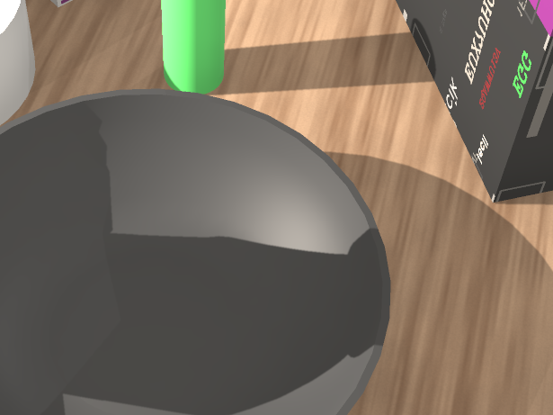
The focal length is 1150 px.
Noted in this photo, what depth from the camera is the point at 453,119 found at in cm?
51.5

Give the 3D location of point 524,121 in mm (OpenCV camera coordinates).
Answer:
(97, -34, 446)

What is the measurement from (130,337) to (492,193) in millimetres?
165

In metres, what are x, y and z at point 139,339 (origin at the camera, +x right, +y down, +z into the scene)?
(-0.052, 0.050, 0.437)

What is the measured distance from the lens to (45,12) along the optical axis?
0.542 metres

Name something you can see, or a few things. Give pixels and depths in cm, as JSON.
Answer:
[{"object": "bowl", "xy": [156, 286], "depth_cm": 45.2}, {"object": "cylinder", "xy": [193, 19], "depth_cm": 47.8}]

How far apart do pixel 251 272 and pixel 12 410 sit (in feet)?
0.349

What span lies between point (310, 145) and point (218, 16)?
76 mm

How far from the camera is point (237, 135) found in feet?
1.515

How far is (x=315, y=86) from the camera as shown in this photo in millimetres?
524

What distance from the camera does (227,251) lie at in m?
0.462

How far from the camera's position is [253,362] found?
0.434m

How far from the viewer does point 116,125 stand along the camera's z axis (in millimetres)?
463

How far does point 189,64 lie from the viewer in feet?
1.639
